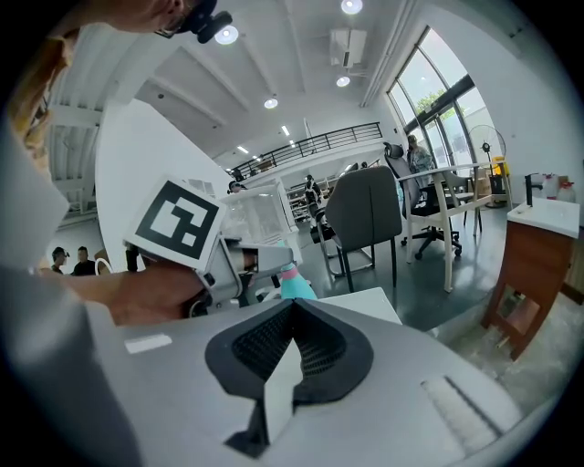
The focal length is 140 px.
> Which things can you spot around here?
I can see a black-and-white square marker, an arm, a dark grey chair, a white-topped desk, a standing fan, large windows, ceiling lights, an upper railing and a few people.
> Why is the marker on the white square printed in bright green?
The marker on the white square is actually black and white, not green.
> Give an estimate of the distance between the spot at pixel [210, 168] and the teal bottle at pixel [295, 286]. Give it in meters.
3.859 m
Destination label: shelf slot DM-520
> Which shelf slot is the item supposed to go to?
Shelf slot DM-520.
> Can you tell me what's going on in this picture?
It's a wide fisheye view of a bright, high-ceilinged workspace with chairs, desks and a few people, with a person's arm and a device bearing a black-and-white marker close to the camera.
